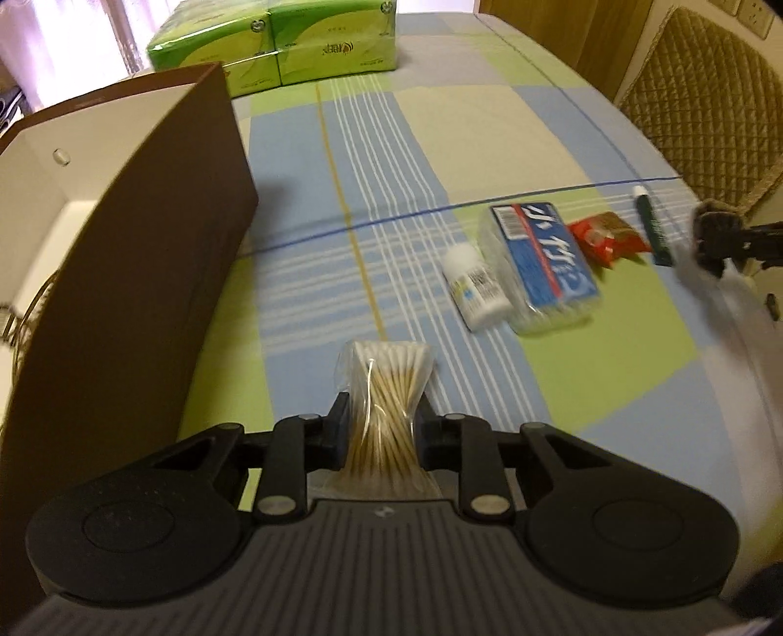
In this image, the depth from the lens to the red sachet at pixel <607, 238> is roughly 21 centimeters.
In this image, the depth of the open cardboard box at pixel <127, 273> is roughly 12 centimeters.
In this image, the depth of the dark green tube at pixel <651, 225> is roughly 24 centimeters.
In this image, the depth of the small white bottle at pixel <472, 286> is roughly 19 centimeters.
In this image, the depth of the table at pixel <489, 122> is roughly 31 centimeters.
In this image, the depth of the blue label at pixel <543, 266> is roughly 20 centimeters.
